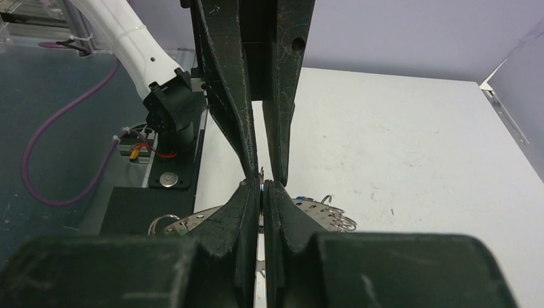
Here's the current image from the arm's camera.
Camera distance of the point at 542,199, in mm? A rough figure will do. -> About 592 millimeters.
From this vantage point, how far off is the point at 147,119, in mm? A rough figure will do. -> About 460 millimeters.
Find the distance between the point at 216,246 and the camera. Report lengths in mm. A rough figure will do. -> About 69 millimeters.
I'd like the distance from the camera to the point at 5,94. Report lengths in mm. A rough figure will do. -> About 568 millimeters.
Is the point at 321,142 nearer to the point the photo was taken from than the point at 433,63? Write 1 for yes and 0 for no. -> 1
